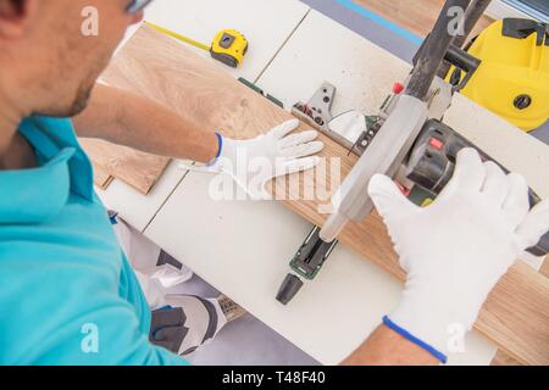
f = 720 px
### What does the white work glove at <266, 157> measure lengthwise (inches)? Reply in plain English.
The length of the white work glove at <266, 157> is about 8.6 inches.

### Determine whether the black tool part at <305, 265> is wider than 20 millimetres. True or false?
true

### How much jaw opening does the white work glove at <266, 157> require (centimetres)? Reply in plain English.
The true width of the white work glove at <266, 157> is 9.6 centimetres.

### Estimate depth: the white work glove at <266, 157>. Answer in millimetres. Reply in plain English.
The z-distance from the camera to the white work glove at <266, 157> is 1083 millimetres.

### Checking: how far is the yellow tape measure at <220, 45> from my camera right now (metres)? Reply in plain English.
Looking through the camera, the yellow tape measure at <220, 45> is about 1.183 metres away.

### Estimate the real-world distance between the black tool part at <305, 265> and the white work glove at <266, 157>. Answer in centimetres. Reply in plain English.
Measured in 3D, the distance from the black tool part at <305, 265> to the white work glove at <266, 157> is 17.2 centimetres.

